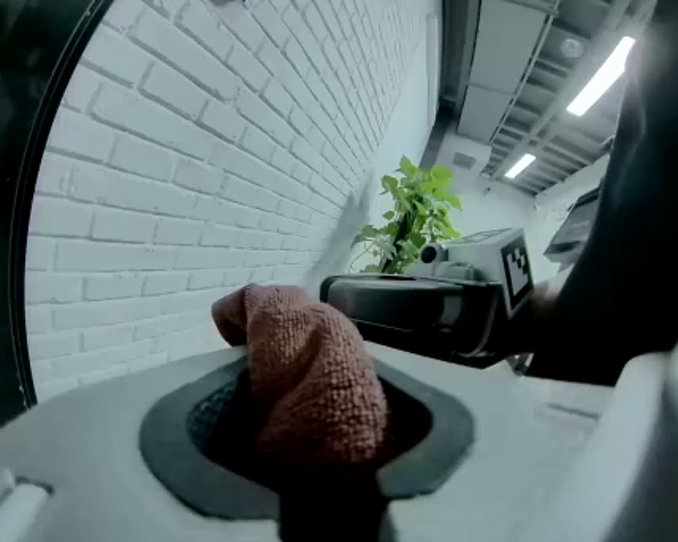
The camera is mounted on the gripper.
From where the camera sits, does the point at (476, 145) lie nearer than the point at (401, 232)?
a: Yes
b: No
b
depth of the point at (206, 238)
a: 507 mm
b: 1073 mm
a
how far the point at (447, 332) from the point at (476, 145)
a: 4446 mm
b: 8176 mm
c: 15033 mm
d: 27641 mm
a
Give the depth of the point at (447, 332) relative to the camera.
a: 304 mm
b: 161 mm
b
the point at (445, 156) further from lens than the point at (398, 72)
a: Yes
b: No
a
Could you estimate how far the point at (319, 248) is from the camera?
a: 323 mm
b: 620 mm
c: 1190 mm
c
